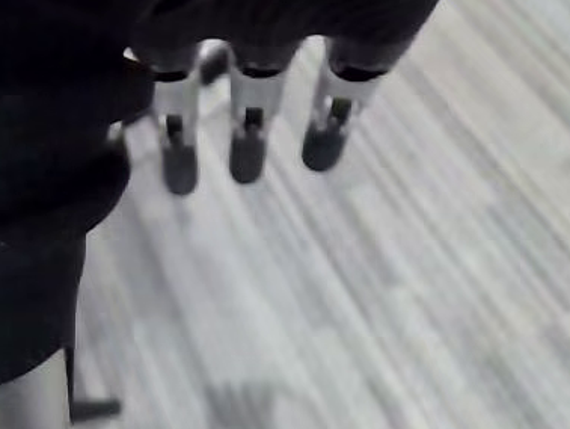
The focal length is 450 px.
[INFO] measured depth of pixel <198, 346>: 598 mm
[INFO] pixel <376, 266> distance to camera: 595 mm
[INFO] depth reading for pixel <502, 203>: 595 mm
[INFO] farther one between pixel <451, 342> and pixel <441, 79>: Pixel <441, 79>
